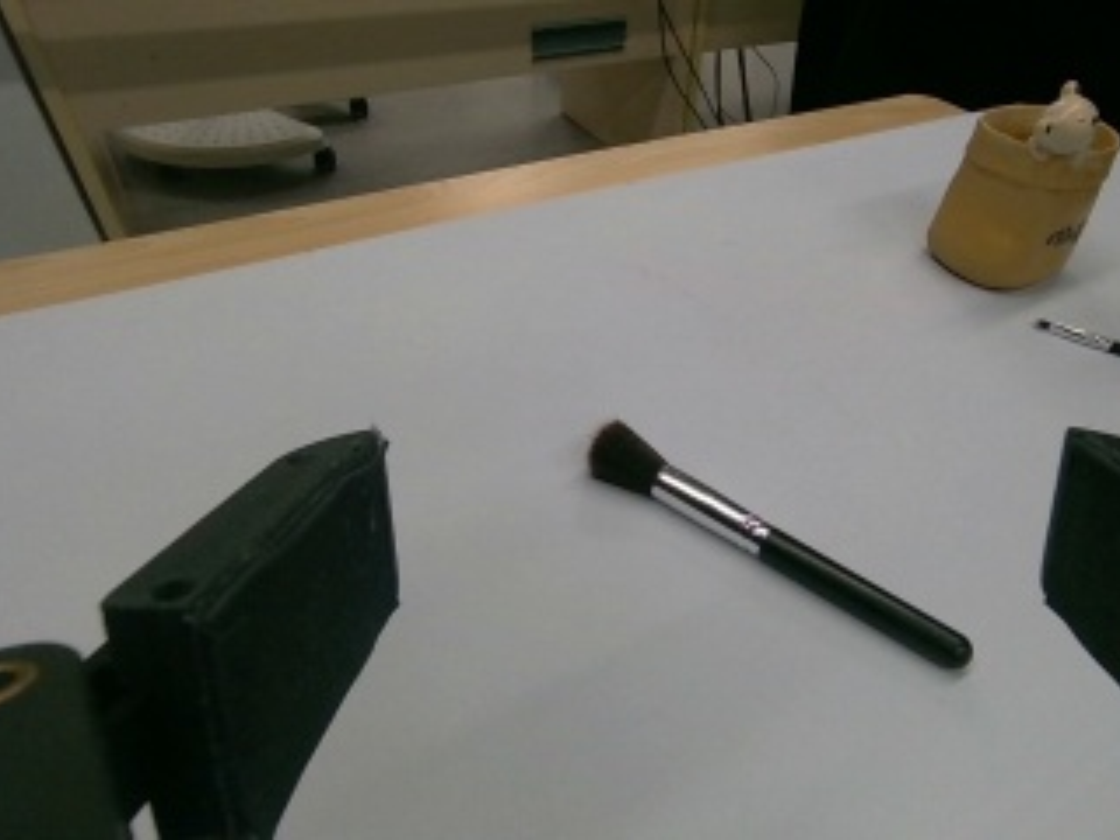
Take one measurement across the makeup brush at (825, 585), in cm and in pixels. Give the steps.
True size ≈ 14.3 cm
Opposite edges: (596, 442), (955, 667)
Apparent size = √((955 - 596)² + (667 - 442)²) = 424 px
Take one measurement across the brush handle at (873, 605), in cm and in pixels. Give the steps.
True size ≈ 7.3 cm
Opposite edges: (765, 543), (968, 660)
Apparent size = √((968 - 765)² + (660 - 543)²) = 234 px
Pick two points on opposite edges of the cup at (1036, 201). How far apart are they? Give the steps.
True size ≈ 7.1 cm
Opposite edges: (959, 168), (1084, 223)
Apparent size = √((1084 - 959)² + (223 - 168)²) = 137 px
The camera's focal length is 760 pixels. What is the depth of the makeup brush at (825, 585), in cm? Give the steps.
Depth = focal length × true size / apparent size = 760 × 14.3 / 424 = 25.6 cm
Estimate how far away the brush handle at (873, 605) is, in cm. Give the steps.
Depth = focal length × true size / apparent size = 760 × 7.3 / 234 = 23.7 cm
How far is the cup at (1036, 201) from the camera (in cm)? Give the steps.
Depth = focal length × true size / apparent size = 760 × 7.1 / 137 = 39.4 cm
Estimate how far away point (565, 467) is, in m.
0.298
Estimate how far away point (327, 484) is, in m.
0.082
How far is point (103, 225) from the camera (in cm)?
125.7
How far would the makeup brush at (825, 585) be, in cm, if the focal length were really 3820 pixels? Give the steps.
Depth = focal length × true size / apparent size = 3820 × 14.3 / 424 = 128.8 cm
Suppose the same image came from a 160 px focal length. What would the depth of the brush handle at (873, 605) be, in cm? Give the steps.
Depth = focal length × true size / apparent size = 160 × 7.3 / 234 = 5.0 cm
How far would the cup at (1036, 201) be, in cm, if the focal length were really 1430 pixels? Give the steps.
Depth = focal length × true size / apparent size = 1430 × 7.1 / 137 = 74.1 cm
